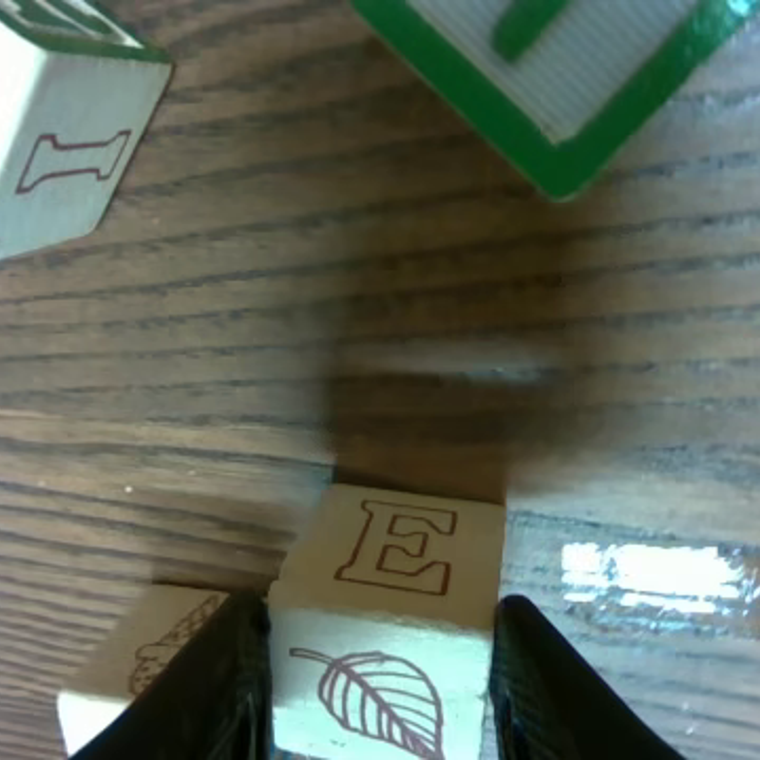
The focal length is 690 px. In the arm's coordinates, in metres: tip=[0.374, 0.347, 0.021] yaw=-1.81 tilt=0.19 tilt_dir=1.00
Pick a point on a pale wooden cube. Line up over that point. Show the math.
Pale wooden cube: pixel (174, 611)
Spot straight below the gripper: (397, 628)
Gap right in the picture ≈ -0.046 m
Gap up in the picture ≈ -0.019 m, ignoring height (the point only appears above the landing spot because of the viewpoint)
Picture right, in the arm's axes = (cos(yaw), sin(yaw)) = (cos(-1.81), sin(-1.81)) = (-0.237, -0.972)
Picture up, in the arm's axes = (-sin(yaw), cos(yaw)) = (0.972, -0.237)
Move = gap right * picture right + gap up * picture up = -0.046 * (-0.237, -0.972) + (-0.019) * (0.972, -0.237) = (-0.008, 0.049) m
Goal = tip + move = (0.374, 0.347) + (-0.008, 0.049) = (0.366, 0.396) m
Length of the move = sqrt((-0.008)^2 + 0.049^2) = 0.050 m
Already lined up (within 0.02 m)? 0.050 >= 0.02, so no
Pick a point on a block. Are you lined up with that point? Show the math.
Block: pixel (385, 594)
Spot straight below the gripper: (397, 628)
Gap right in the picture ≈ -0.002 m
Gap up in the picture ≈ 0.007 m
Picture right, in the arm's axes = (cos(yaw), sin(yaw)) = (cos(-1.81), sin(-1.81)) = (-0.237, -0.972)
Picture up, in the arm's axes = (-sin(yaw), cos(yaw)) = (0.972, -0.237)
Move = gap right * picture right + gap up * picture up = -0.002 * (-0.237, -0.972) + 0.007 * (0.972, -0.237) = (0.007, 0.000) m
Goal = tip + move = (0.374, 0.347) + (0.007, 0.000) = (0.381, 0.347) m
Length of the move = sqrt(0.007^2 + 0.000^2) = 0.007 m
Lined up (within 0.02 m)? 0.007 < 0.02, so yes
